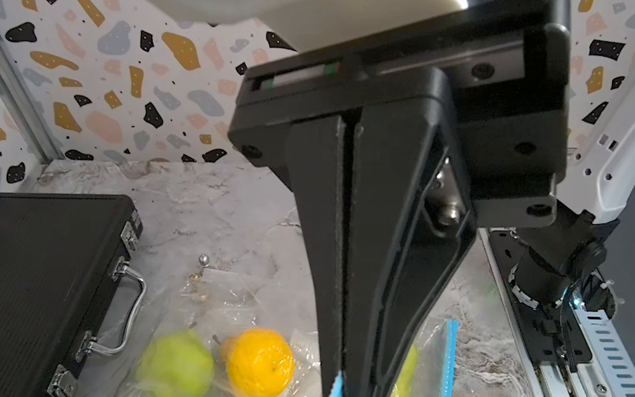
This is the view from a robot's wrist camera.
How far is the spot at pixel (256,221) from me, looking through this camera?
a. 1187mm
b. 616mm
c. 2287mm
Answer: b.
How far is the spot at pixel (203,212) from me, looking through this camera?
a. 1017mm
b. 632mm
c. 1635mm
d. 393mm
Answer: b.
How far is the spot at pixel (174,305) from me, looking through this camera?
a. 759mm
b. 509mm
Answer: b.
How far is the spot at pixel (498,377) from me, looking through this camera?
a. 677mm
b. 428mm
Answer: b.
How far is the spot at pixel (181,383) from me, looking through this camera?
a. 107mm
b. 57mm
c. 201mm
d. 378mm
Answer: d.
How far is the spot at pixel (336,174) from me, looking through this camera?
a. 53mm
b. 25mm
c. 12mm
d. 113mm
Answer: d.
